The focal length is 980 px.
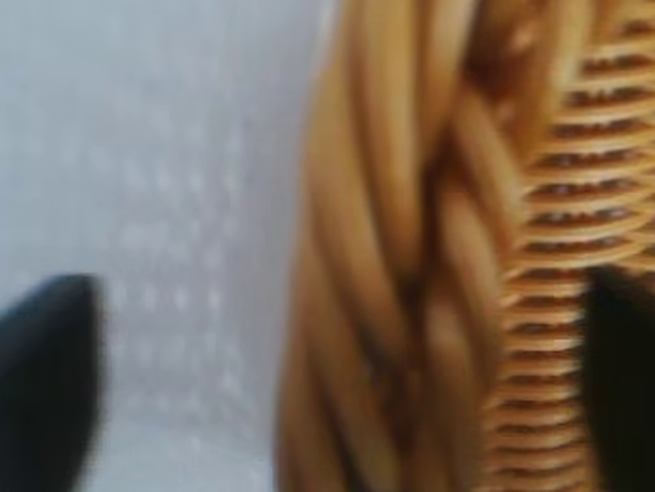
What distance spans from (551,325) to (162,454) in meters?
0.075

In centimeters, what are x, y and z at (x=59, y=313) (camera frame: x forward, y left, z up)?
(13.6, 3.6, -0.9)

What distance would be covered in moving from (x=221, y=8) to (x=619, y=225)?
0.076m

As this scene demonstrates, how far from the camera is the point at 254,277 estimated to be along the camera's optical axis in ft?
0.573

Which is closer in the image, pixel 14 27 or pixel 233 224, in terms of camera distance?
pixel 14 27

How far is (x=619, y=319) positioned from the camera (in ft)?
0.416

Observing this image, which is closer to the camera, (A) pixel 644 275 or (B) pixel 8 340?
(B) pixel 8 340

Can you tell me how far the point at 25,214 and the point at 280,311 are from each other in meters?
0.048

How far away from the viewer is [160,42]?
15.0 centimetres

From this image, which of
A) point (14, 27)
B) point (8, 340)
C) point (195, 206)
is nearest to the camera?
point (8, 340)

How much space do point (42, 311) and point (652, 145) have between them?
10.0 cm

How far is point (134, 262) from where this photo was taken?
0.167 meters

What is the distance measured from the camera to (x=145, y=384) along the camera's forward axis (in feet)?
0.588

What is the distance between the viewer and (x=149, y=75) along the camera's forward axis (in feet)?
0.499

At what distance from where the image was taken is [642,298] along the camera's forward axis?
122 millimetres

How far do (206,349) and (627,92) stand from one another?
8.5 centimetres

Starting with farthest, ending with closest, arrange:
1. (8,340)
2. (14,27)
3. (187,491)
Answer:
(187,491)
(14,27)
(8,340)

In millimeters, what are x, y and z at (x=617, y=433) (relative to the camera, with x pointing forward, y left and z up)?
(126, -36, -23)

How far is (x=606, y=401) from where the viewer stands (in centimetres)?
13.0

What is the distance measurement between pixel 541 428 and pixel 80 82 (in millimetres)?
102

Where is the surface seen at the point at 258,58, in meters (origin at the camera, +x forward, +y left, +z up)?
(0.155, 0.011, 0.030)

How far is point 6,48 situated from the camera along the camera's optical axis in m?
0.145

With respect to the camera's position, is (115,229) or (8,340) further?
(115,229)
